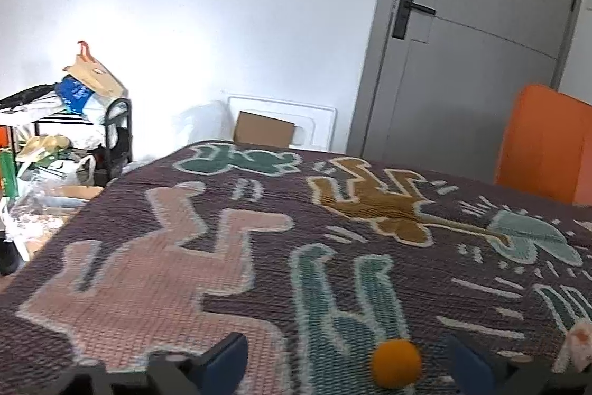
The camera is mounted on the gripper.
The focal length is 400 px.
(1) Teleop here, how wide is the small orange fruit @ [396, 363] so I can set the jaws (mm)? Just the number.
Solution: 25
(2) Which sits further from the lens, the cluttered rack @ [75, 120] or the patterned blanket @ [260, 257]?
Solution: cluttered rack
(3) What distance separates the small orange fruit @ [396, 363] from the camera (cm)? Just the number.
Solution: 18.2
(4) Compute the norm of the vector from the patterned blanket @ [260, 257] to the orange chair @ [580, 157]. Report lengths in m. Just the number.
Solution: 0.775
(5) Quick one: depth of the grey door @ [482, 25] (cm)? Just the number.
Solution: 140.7
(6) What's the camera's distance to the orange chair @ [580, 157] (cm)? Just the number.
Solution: 74.9
